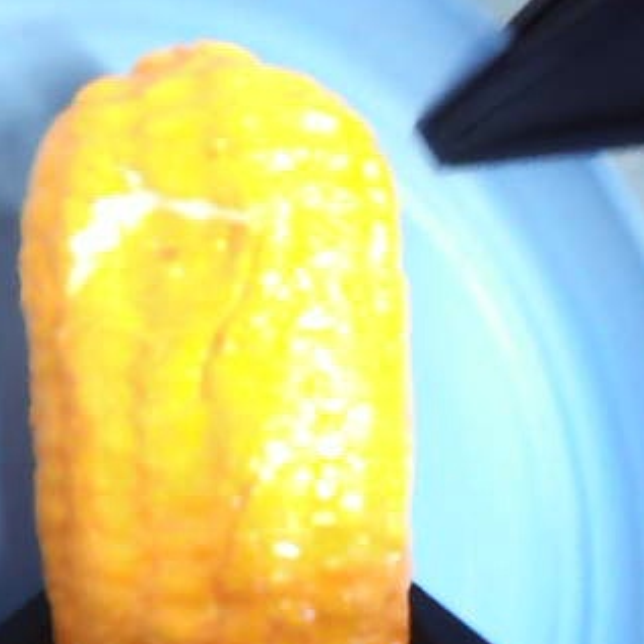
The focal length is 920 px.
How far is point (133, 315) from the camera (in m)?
0.097
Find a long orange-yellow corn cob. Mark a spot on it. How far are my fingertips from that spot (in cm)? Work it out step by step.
Where the fingertips would meet: pixel (240, 604), depth ≈ 12.3 cm
Long orange-yellow corn cob: pixel (214, 291), depth ≈ 9.6 cm
Ahead = object depth − fingertip depth = 9.6 − 12.3 = -2.7 cm
Right of the fingertips ≈ -0.3 cm
Down from the fingertips ≈ -3.9 cm
Distance = √(ahead² + right² + down²) = √((-2.7)² + (-0.3)² + (-3.9)²) = 4.8 cm
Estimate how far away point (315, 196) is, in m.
0.098
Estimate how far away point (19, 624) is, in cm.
10.7
